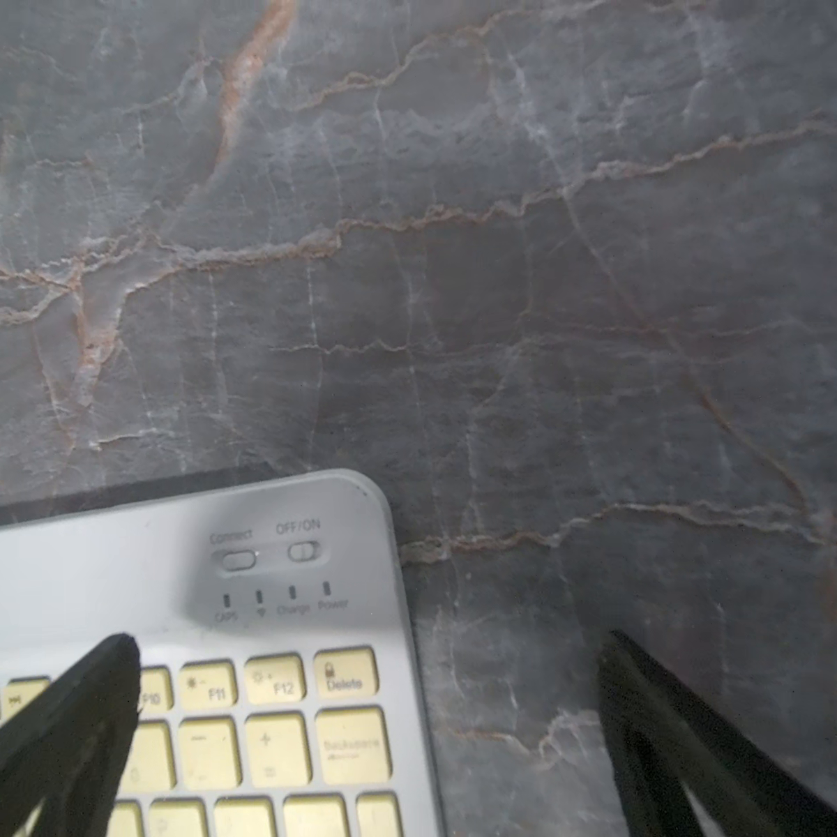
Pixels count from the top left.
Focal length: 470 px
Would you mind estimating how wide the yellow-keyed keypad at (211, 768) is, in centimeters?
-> 1.4 centimeters
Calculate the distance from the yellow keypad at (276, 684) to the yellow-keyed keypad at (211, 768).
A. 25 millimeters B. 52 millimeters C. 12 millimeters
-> A
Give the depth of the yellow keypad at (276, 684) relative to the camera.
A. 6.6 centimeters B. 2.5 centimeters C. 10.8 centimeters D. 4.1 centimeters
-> C
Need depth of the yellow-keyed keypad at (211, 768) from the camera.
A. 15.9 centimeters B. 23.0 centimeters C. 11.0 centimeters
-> C
